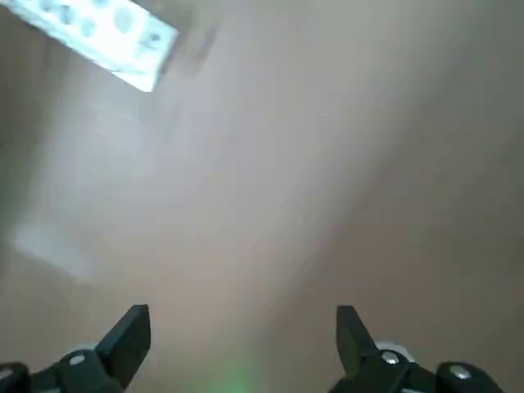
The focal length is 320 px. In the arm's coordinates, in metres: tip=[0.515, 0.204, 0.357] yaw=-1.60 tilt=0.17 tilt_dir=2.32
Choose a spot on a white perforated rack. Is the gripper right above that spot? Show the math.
White perforated rack: at (115, 33)
Going straight down, the gripper lands at: (286, 179)
Gap right in the image: about -0.200 m
Gap up in the image: about 0.195 m
Image right, in the arm's axes = (cos(yaw), sin(yaw)) = (cos(-1.60), sin(-1.60)) = (-0.029, -1.000)
Image up, in the arm's axes = (-sin(yaw), cos(yaw)) = (1.000, -0.029)
Move = gap right * image right + gap up * image up = -0.200 * (-0.029, -1.000) + 0.195 * (1.000, -0.029) = (0.201, 0.194) m
New position = tip + move = (0.515, 0.204) + (0.201, 0.194) = (0.716, 0.398) m
Distance to move = sqrt(0.201^2 + 0.194^2) = 0.279 m
Lined up (within 0.02 m)? 0.279 >= 0.02, so no
